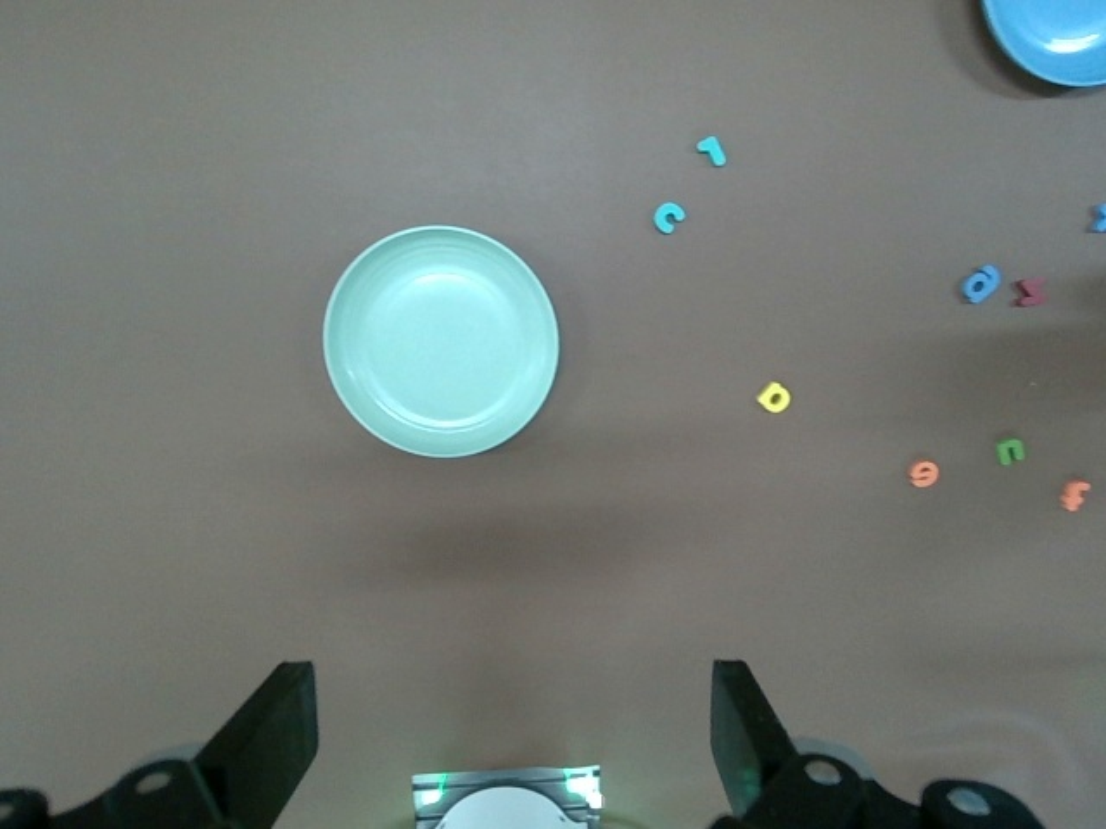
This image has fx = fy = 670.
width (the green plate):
19.7 centimeters
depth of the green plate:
58.5 centimeters
